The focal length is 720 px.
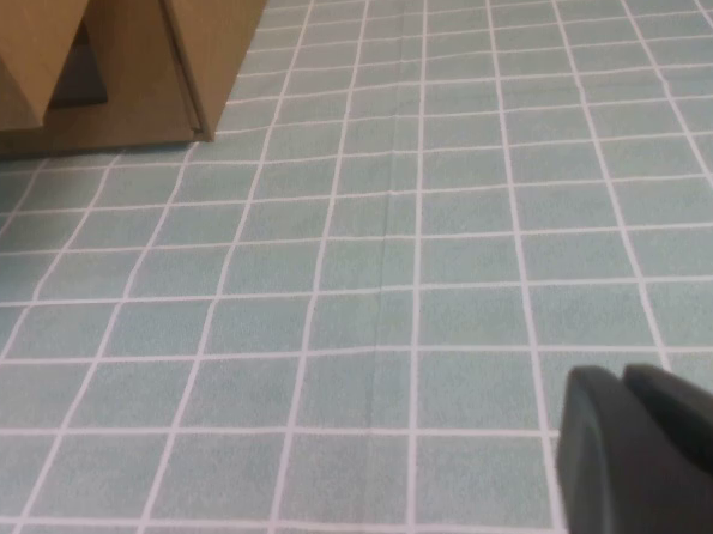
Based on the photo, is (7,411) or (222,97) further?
(222,97)

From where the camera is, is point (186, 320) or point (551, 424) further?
point (186, 320)

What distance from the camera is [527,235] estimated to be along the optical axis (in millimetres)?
324

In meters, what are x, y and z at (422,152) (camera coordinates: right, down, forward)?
(0.035, -0.061, 0.385)

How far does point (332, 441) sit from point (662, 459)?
0.611ft

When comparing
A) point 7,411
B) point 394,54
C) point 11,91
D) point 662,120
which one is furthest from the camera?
point 394,54

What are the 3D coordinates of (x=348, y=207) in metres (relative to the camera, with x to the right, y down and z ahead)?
(-0.004, -0.029, 0.355)

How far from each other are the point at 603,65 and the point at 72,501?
1.204 ft

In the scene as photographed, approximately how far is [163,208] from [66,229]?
5.0cm

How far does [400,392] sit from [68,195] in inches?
9.09

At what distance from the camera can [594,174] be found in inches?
13.92

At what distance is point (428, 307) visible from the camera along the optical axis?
0.970 feet

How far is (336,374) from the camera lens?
272 millimetres

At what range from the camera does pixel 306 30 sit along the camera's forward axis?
525 millimetres

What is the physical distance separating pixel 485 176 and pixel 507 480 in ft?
0.572

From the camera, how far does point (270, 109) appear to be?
0.440 metres

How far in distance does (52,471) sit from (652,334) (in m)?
0.222

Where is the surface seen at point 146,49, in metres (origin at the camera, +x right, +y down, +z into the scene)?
(-0.108, -0.112, 0.374)

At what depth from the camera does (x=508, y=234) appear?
326 mm

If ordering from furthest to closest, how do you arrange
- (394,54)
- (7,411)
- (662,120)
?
1. (394,54)
2. (662,120)
3. (7,411)

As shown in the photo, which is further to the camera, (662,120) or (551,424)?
(662,120)

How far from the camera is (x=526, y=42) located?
1.540 feet

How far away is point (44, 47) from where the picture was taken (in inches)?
9.81
